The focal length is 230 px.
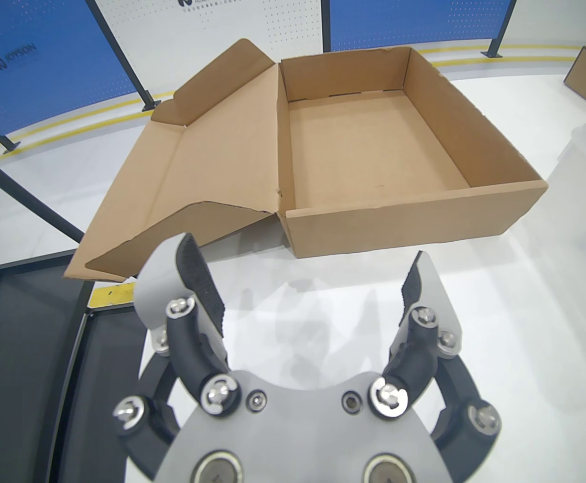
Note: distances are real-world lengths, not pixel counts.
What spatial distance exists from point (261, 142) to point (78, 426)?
17.60 inches

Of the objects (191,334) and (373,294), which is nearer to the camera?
(191,334)

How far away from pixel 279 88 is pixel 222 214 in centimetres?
23.8

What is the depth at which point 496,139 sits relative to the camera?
0.680ft

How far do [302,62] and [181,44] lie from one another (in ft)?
5.214

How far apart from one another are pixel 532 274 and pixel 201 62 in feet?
6.476

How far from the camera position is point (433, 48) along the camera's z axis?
64.97 inches

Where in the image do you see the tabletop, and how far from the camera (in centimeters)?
[469,286], 19.6 centimeters

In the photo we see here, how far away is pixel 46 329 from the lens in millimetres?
373

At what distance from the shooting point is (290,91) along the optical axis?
376mm

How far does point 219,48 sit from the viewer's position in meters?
1.448

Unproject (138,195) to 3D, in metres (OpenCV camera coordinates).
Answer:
(-0.223, -0.067, 0.324)

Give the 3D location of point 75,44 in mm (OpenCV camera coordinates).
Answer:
(-1309, -1184, 1224)

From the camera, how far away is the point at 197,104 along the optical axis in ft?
1.248

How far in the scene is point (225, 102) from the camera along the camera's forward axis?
1.191 feet

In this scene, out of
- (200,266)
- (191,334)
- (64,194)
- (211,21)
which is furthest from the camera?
(211,21)

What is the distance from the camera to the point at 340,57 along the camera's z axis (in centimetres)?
34.4

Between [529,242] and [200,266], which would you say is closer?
[200,266]
